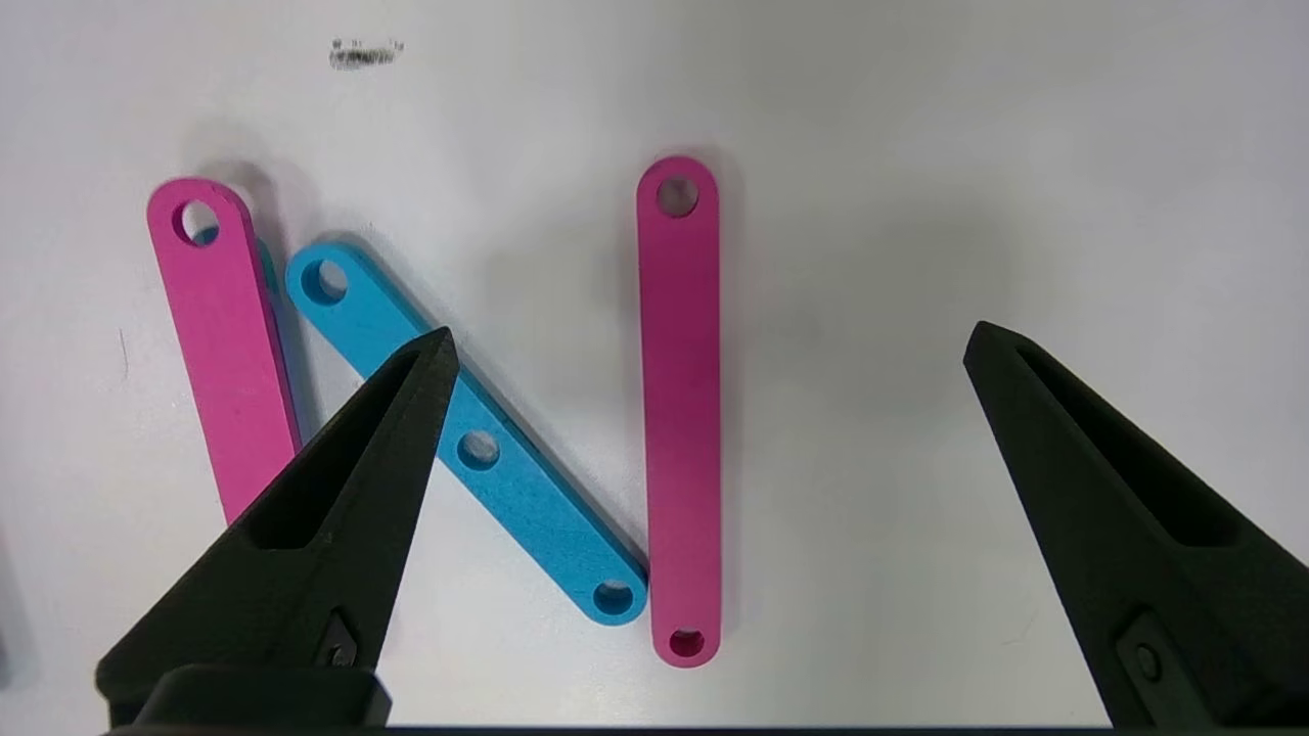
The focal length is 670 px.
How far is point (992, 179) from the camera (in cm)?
14.9
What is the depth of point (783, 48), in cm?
14.1
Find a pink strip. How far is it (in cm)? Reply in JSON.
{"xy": [211, 272], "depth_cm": 14.0}
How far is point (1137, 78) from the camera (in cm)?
14.4
